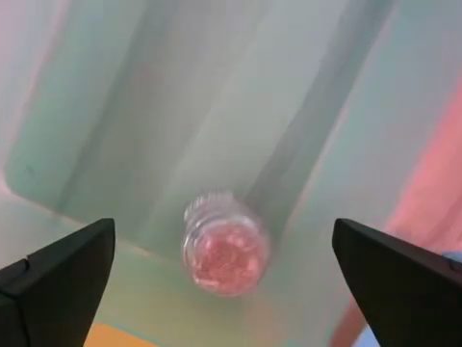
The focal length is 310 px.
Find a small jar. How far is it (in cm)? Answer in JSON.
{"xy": [226, 245], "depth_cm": 12.5}
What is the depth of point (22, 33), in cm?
17.0
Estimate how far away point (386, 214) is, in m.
0.189
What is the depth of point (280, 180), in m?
0.185
